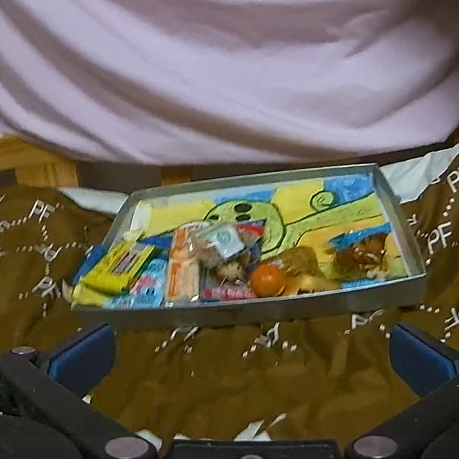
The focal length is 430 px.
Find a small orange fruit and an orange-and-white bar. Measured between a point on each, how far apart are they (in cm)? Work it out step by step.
Small orange fruit: at (269, 279), depth ≈ 38.8 cm
Orange-and-white bar: at (184, 272), depth ≈ 43.2 cm
Gap in the image plane ≈ 8.6 cm
Depth gap = 43.2 − 38.8 = 4.4 cm
Distance = √(gap in the image plane² + depth gap²) = √(8.6² + 4.4²) = 9.7 cm
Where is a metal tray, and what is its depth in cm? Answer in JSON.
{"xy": [409, 255], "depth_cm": 41.4}
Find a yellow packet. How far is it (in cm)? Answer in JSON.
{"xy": [114, 272], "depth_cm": 44.5}
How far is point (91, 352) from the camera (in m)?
0.108
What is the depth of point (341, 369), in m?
0.315
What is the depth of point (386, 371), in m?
0.292
